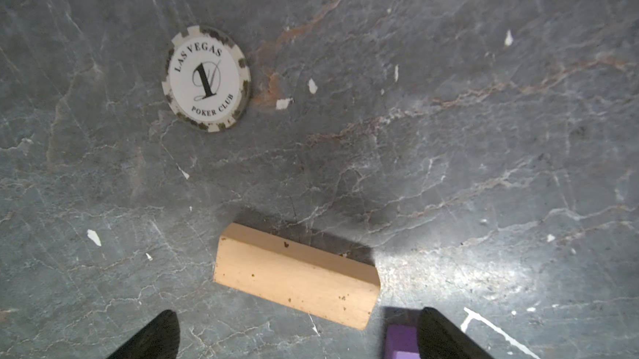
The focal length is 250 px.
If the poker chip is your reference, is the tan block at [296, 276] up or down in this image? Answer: down
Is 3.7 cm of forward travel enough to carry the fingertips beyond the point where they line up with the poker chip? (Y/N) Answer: N
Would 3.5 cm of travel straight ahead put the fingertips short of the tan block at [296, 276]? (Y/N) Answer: N
